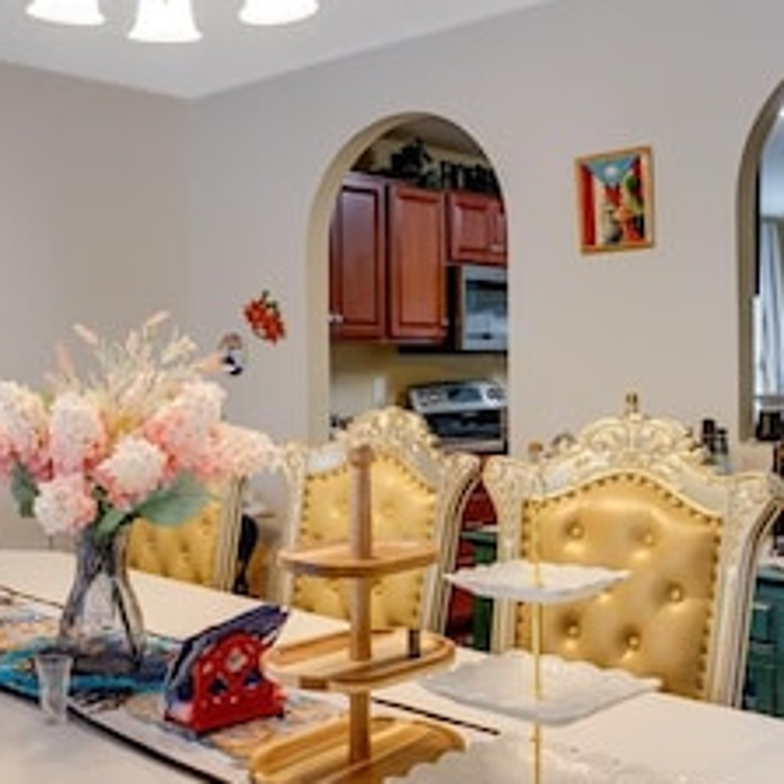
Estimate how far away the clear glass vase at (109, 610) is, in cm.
171.6
